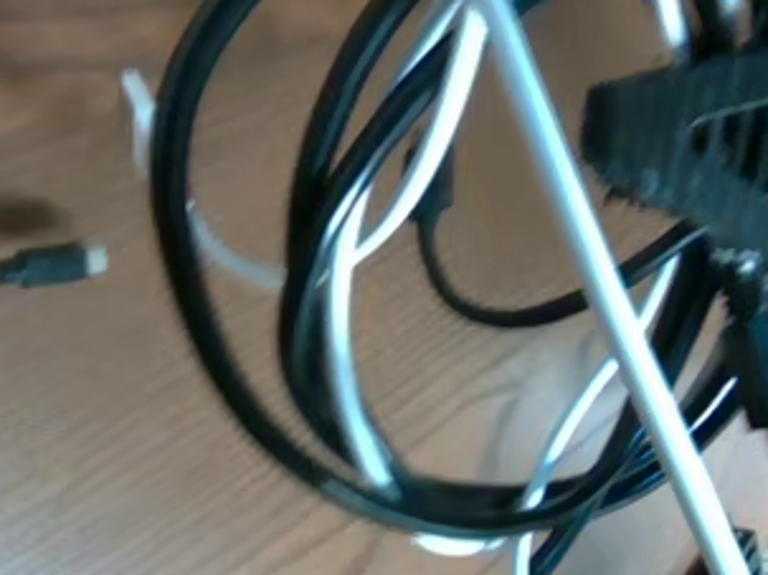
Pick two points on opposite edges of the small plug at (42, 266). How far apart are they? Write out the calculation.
Real size ≈ 3.0 cm
Opposite edges: (2, 272), (105, 257)
Apparent size = √((105 - 2)² + (272 - 257)²) = 104 px
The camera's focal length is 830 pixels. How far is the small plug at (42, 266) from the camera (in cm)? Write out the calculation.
Depth = focal length × real size / apparent size = 830 × 3.0 / 104 = 23.9 cm
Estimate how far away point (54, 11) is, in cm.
24.1
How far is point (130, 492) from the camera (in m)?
0.27
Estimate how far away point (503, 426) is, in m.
0.40
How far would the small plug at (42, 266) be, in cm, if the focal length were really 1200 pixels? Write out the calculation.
Depth = focal length × real size / apparent size = 1200 × 3.0 / 104 = 34.6 cm
